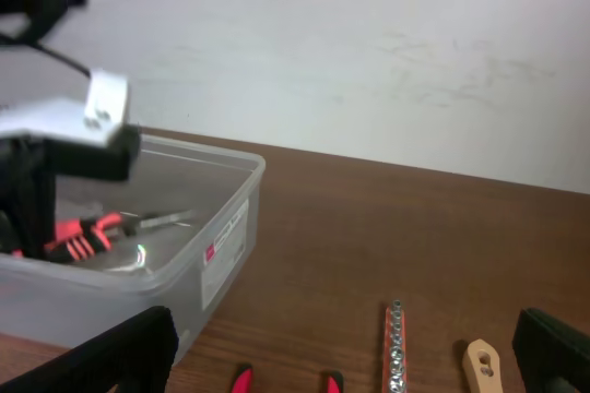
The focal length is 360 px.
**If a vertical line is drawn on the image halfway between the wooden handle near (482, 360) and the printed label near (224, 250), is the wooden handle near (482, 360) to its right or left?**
right

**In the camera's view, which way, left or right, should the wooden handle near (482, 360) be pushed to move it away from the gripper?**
right

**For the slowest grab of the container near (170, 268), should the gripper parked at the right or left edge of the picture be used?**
right

